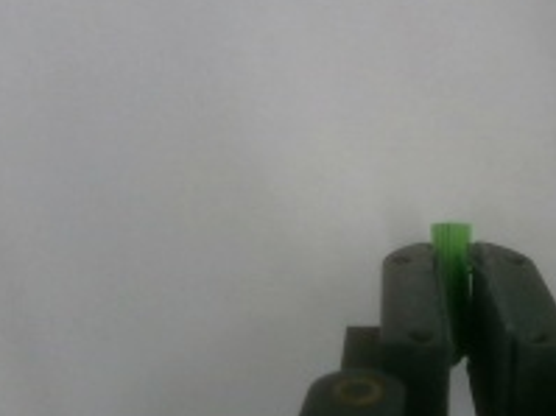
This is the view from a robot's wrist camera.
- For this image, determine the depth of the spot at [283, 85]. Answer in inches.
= 5.3
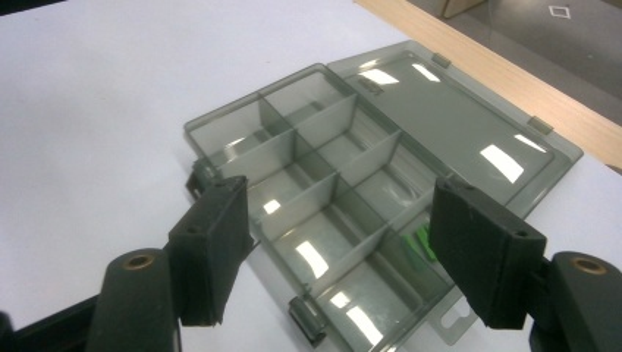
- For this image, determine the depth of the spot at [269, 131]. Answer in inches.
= 10.8
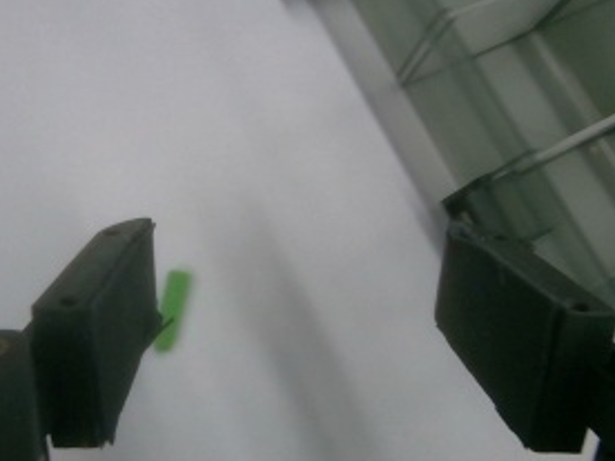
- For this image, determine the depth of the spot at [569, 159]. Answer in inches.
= 7.5
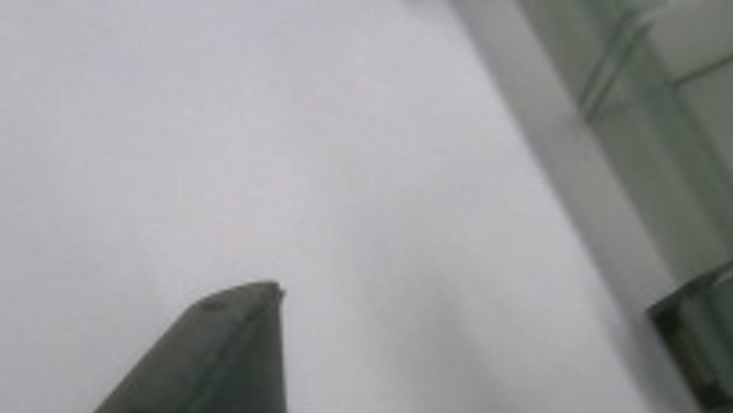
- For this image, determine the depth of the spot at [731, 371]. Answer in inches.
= 5.5
